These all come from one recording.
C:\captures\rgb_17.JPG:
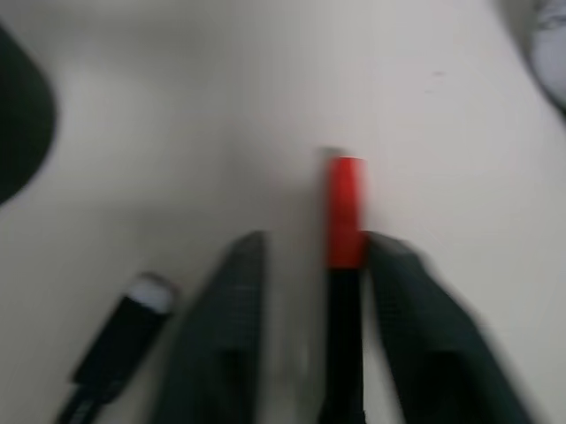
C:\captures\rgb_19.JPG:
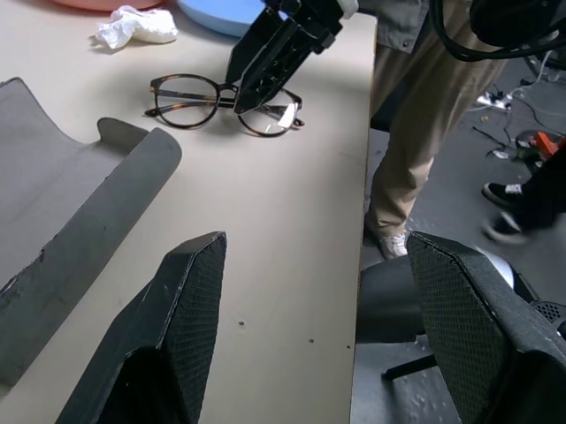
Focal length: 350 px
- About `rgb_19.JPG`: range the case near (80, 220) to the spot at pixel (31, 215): 2.5 inches
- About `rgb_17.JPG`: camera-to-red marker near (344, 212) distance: 3.8 inches
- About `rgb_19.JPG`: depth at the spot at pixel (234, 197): 9.1 inches
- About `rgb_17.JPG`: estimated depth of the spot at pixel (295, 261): 3.8 inches
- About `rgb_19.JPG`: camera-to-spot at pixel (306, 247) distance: 8.3 inches
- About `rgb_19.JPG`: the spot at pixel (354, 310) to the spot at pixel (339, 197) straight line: 3.4 inches
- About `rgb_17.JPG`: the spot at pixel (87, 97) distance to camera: 4.1 inches
